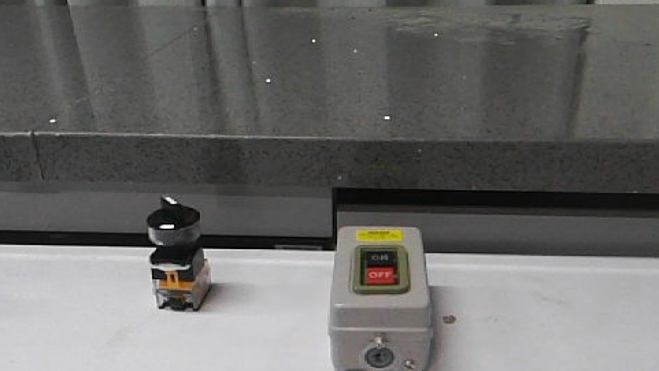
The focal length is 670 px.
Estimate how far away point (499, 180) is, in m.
0.490
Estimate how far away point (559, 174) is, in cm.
48.5
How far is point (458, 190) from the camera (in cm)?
52.0
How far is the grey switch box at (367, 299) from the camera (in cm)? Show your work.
Real span ≈ 5.6 cm
Opposite edges: (330, 299), (429, 299)
Span in the image = 429 − 330 = 99 px
Distance = focal length × real span / span in the image = 670 × 5.6 / 99 = 37.9 cm
